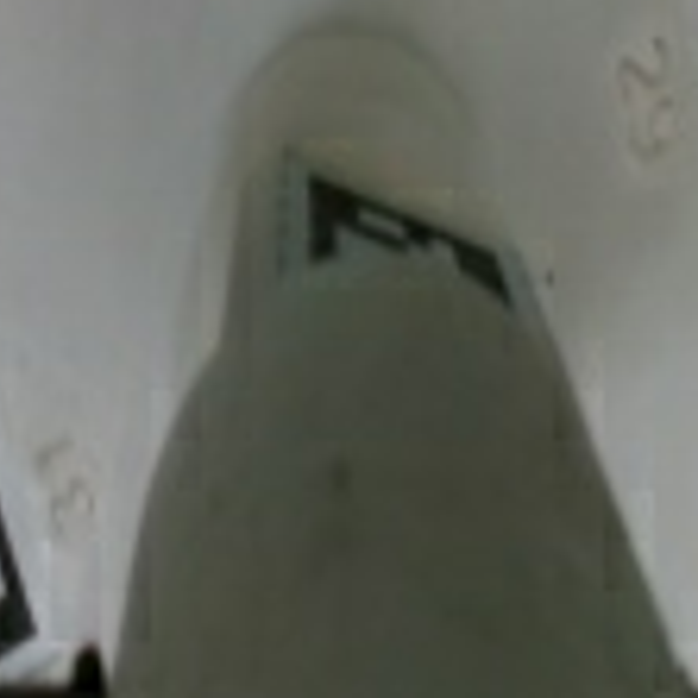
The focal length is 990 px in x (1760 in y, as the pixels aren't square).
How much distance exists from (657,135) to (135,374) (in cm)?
7.4

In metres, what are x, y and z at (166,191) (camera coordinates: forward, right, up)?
(0.134, -0.025, 0.012)

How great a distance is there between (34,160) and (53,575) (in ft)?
0.114

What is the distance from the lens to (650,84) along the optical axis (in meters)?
0.134

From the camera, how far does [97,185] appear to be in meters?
0.133

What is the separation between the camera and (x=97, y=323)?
0.450 ft

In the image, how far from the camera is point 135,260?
0.136 meters

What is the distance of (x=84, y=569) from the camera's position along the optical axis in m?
0.144

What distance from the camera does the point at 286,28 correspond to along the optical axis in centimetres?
13.0

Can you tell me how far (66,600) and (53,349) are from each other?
0.072 feet

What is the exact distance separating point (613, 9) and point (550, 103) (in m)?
0.011

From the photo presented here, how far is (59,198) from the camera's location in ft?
0.438

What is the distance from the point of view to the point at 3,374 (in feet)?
0.453

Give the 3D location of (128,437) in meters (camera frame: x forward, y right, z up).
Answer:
(0.140, -0.031, -0.007)
